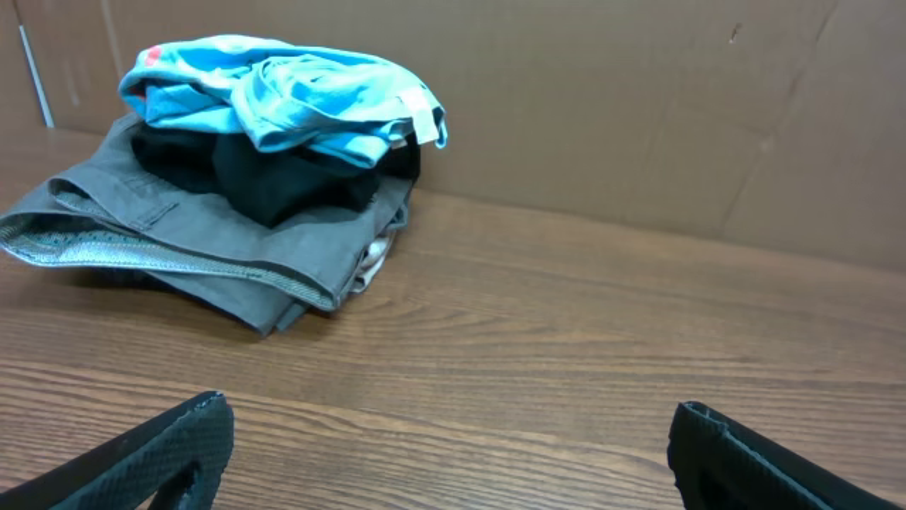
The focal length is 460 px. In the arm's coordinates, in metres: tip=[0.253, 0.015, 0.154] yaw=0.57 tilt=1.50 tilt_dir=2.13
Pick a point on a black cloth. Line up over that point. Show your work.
Black cloth: at (278, 183)
Going straight down, the gripper lands: below the picture
Offset right in the picture ≈ -0.115 m
Offset up in the picture ≈ 0.243 m
Picture right, in the arm's axes = (cos(yaw), sin(yaw)) = (cos(0.57), sin(0.57)) = (0.842, 0.540)
Picture up, in the arm's axes = (-sin(yaw), cos(yaw)) = (-0.540, 0.842)
Move = offset right · picture right + offset up · picture up = -0.115 · (0.842, 0.540) + 0.243 · (-0.540, 0.842) = (-0.228, 0.143) m
New position = tip + move = (0.253, 0.015) + (-0.228, 0.143) = (0.025, 0.158) m
Distance to move = √((-0.228)² + 0.143²) = 0.269 m
Already lined up (within 0.02 m)? 0.269 ≥ 0.02, so no
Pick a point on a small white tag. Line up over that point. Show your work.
Small white tag: at (414, 99)
Going straight down, the gripper lands: below the picture
Offset right in the picture ≈ -0.032 m
Offset up in the picture ≈ 0.330 m
Picture right, in the arm's axes = (cos(yaw), sin(yaw)) = (cos(0.57), sin(0.57)) = (0.842, 0.540)
Picture up, in the arm's axes = (-sin(yaw), cos(yaw)) = (-0.540, 0.842)
Move = offset right · picture right + offset up · picture up = -0.032 · (0.842, 0.540) + 0.330 · (-0.540, 0.842) = (-0.205, 0.261) m
New position = tip + move = (0.253, 0.015) + (-0.205, 0.261) = (0.048, 0.276) m
Distance to move = √((-0.205)² + 0.261²) = 0.332 m
Already lined up (within 0.02 m)? 0.332 ≥ 0.02, so no
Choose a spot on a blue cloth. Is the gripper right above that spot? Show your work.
Blue cloth: at (329, 99)
Going straight down, the gripper lands: below the picture
Offset right in the picture ≈ -0.092 m
Offset up in the picture ≈ 0.285 m
Picture right, in the arm's axes = (cos(yaw), sin(yaw)) = (cos(0.57), sin(0.57)) = (0.842, 0.540)
Picture up, in the arm's axes = (-sin(yaw), cos(yaw)) = (-0.540, 0.842)
Move = offset right · picture right + offset up · picture up = -0.092 · (0.842, 0.540) + 0.285 · (-0.540, 0.842) = (-0.231, 0.190) m
New position = tip + move = (0.253, 0.015) + (-0.231, 0.190) = (0.022, 0.205) m
Distance to move = √((-0.231)² + 0.190²) = 0.299 m
Lined up (within 0.02 m)? 0.299 ≥ 0.02, so no
